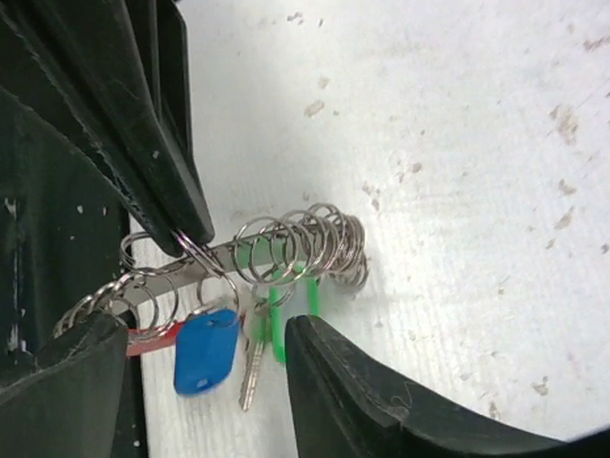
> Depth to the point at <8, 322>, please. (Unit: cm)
It's roughly 28.0 cm from the lens.
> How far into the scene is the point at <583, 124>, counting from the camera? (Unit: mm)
The point at <583, 124> sits about 303 mm away.
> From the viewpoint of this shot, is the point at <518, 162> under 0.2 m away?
no
